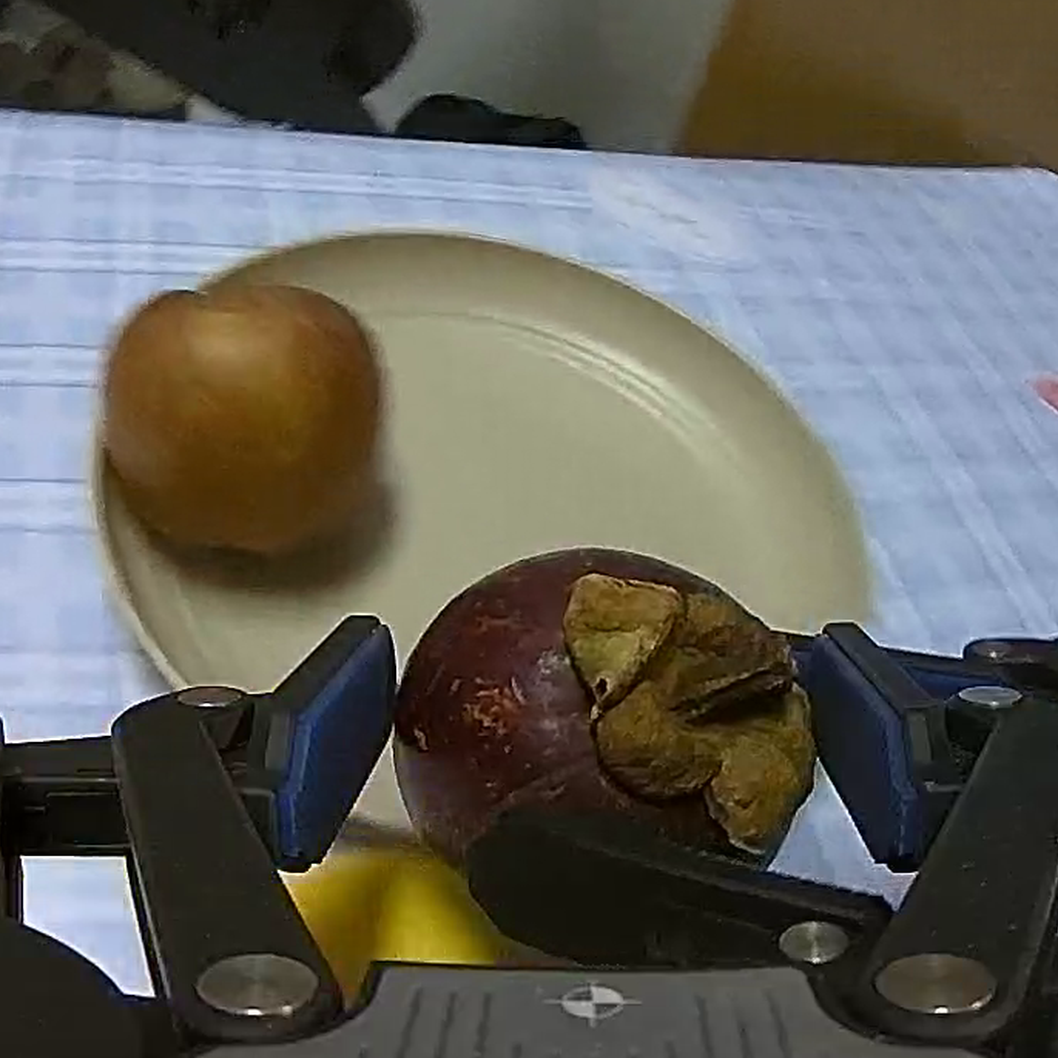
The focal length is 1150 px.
[request] To pick up the brown apple at (x=241, y=417), how wide is it across (millimeters)? A rough figure will do. Leave out the unit.
[reply] 62
[request] How far is the dark purple fruit at (x=495, y=717) to the plate at (x=617, y=380) (millimeters)? A rough figure will do. Leave out the unit.
[reply] 199
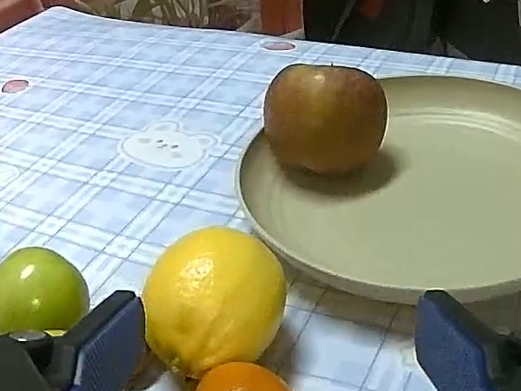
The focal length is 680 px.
[request] How far is the beige plate at (x=508, y=210) to the lemon at (x=215, y=300) (millimeters)? A rough figure will do. Leave out the unit.
[reply] 161
